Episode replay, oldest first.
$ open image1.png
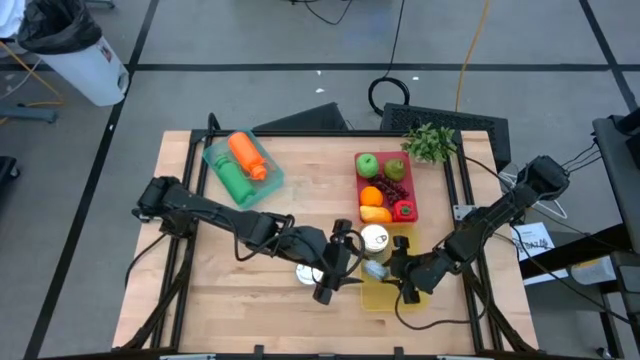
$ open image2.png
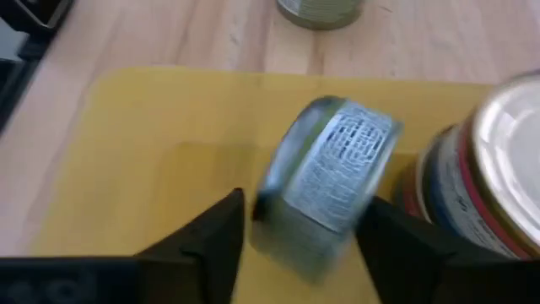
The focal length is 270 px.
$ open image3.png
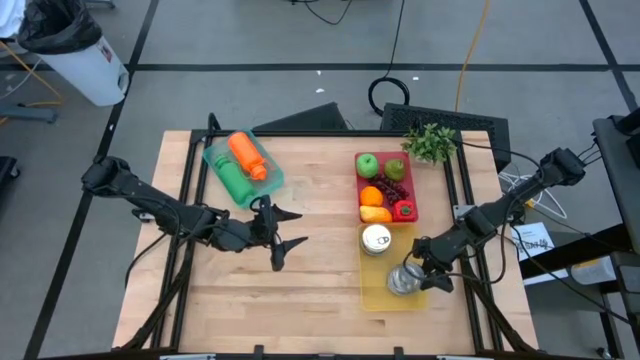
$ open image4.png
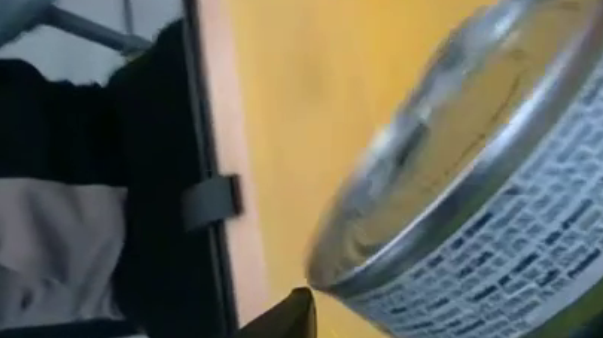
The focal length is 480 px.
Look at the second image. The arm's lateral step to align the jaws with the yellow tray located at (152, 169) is 92 millimetres left.
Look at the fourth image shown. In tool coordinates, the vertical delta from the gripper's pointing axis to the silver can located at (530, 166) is 42 millimetres up.
